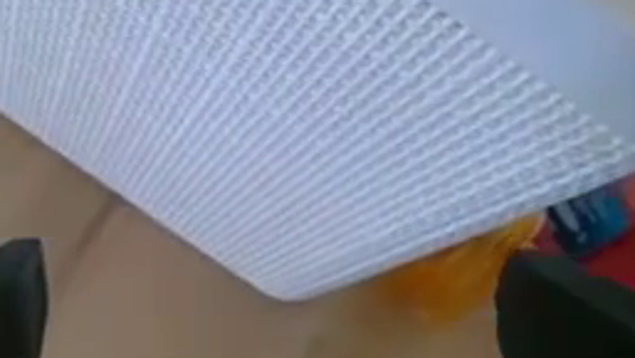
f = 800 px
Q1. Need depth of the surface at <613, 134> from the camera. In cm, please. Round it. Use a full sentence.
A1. The depth of the surface at <613, 134> is 19 cm.

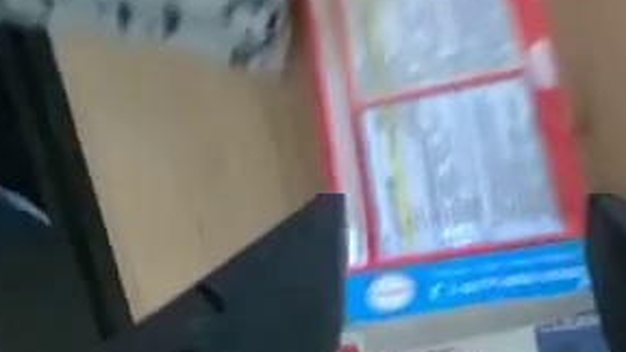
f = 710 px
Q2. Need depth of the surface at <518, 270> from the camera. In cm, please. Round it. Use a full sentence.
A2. The depth of the surface at <518, 270> is 21 cm.

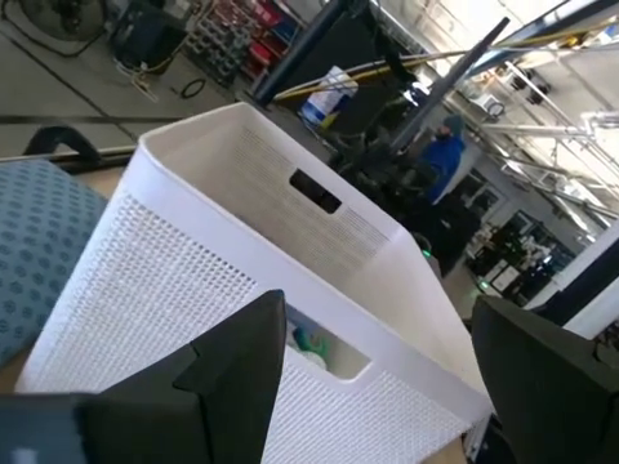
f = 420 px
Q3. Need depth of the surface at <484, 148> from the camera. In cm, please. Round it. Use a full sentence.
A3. The depth of the surface at <484, 148> is 483 cm.

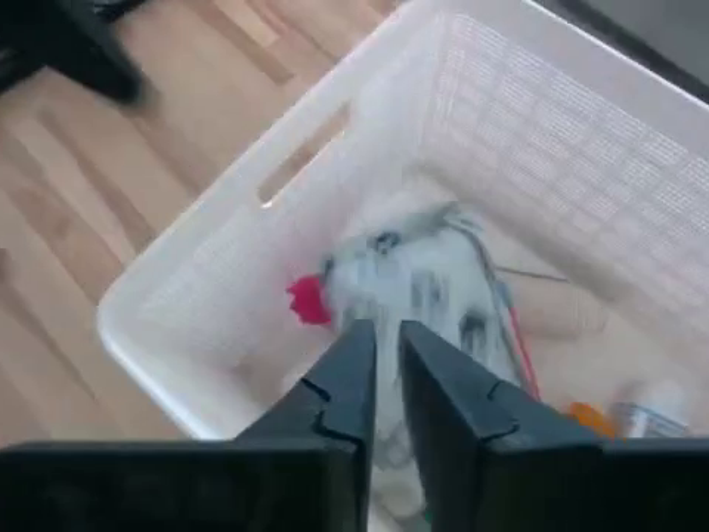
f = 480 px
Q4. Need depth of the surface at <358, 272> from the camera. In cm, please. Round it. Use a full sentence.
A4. The depth of the surface at <358, 272> is 31 cm.

